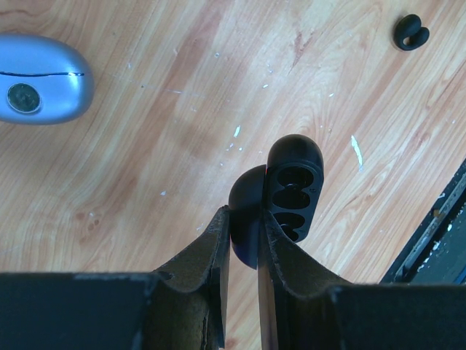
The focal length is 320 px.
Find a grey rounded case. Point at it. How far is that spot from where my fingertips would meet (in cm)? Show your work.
Where the fingertips would meet: at (245, 215), depth ≈ 14.9 cm
Grey rounded case: at (25, 74), depth ≈ 16.3 cm
Forward = object depth − fingertip depth = 16.3 − 14.9 = 1.4 cm
Right of the fingertips ≈ -11.5 cm
Down from the fingertips ≈ -7.1 cm
Straight-line distance = √(forward² + right² + down²) = √(1.4² + (-11.5)² + (-7.1)²) = 13.6 cm
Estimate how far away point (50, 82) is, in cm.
16.7
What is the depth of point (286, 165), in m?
0.12
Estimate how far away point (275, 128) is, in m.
0.24
